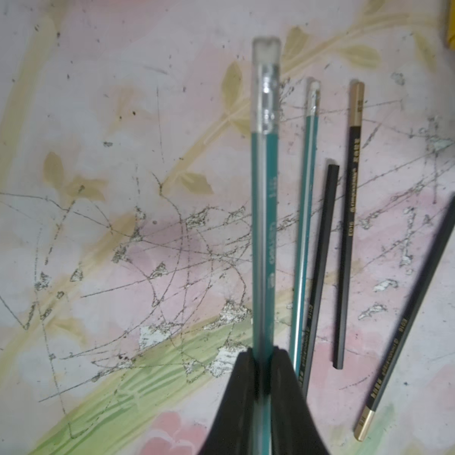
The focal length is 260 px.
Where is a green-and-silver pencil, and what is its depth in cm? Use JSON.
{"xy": [313, 84], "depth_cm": 15.7}
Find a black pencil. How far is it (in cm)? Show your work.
Position in the image: (356, 86)
Edge pixels: (337, 368), (357, 81)
Size in the image = sqrt((357 - 337)^2 + (368 - 81)^2) = 288 px
Physical size: about 17.7 cm
Depth = focal length * physical size / size in the image = 260 * 17.7 / 288 = 16.0 cm
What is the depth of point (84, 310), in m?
0.160
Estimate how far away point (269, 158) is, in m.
0.072
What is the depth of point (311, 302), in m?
0.171
